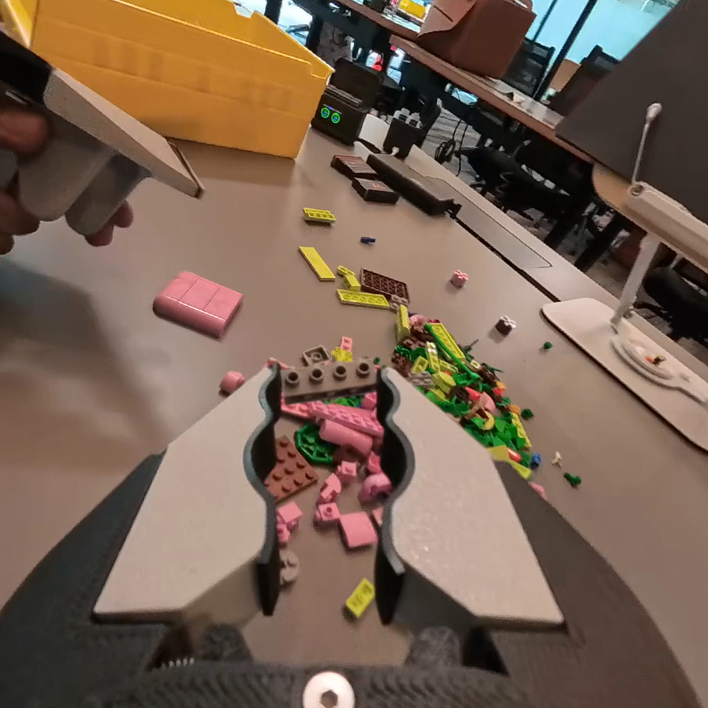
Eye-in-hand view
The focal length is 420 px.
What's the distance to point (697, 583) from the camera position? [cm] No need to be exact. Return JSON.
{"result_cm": 27}
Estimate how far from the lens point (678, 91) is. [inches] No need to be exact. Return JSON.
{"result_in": 18}
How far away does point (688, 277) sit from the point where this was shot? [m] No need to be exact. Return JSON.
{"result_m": 2.20}
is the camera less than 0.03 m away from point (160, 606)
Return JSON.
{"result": false}
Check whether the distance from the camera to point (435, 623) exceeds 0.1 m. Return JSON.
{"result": false}
